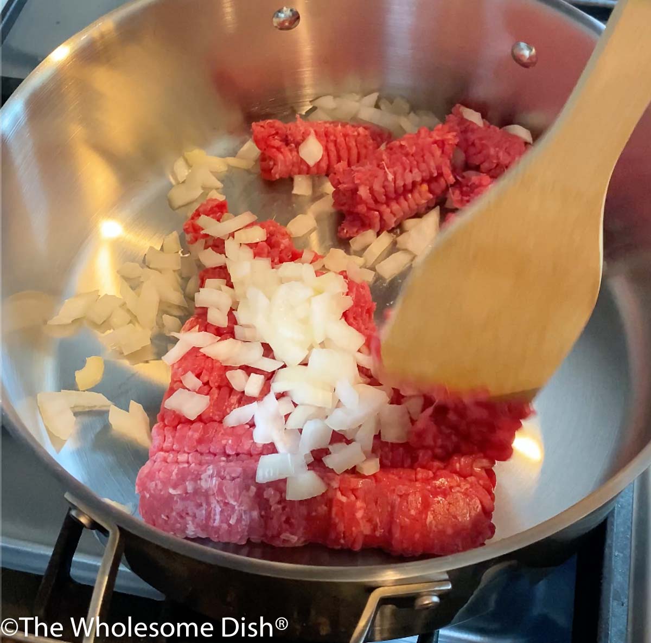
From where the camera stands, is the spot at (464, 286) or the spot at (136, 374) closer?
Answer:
Between the spot at (136, 374) and the spot at (464, 286), the nearer to the camera turns out to be the spot at (464, 286).
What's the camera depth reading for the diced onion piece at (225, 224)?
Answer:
In camera coordinates, the diced onion piece at (225, 224) has a depth of 392 millimeters.
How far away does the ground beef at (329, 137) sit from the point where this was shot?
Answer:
The scene depth at the ground beef at (329, 137) is 411 millimeters.
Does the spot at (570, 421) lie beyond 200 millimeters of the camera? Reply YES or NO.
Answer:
YES
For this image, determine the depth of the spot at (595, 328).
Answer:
The range from the camera to the spot at (595, 328) is 388 millimeters.
